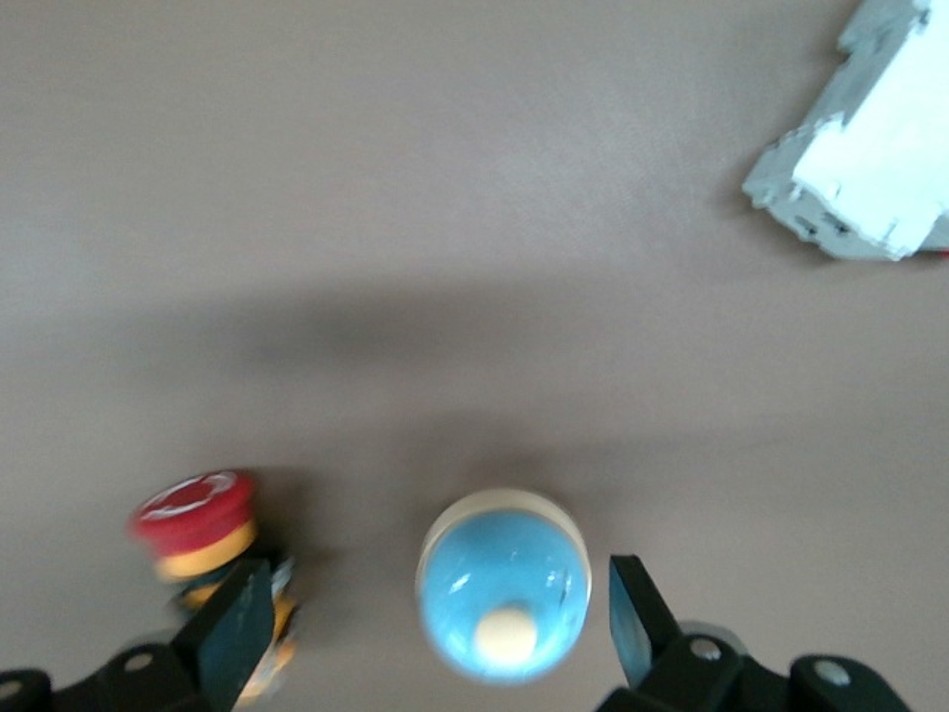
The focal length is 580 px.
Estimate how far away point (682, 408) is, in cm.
20.6
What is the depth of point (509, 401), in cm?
20.7
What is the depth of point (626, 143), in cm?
18.9
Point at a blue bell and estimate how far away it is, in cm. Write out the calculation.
Pixel: (503, 583)
Edges: (503, 488), (503, 683)
Span in pixels = 683 − 488 = 195 px
Physical span ≈ 6.4 cm
Depth = focal length × physical span / span in pixels = 580 × 6.4 / 195 = 19.0 cm
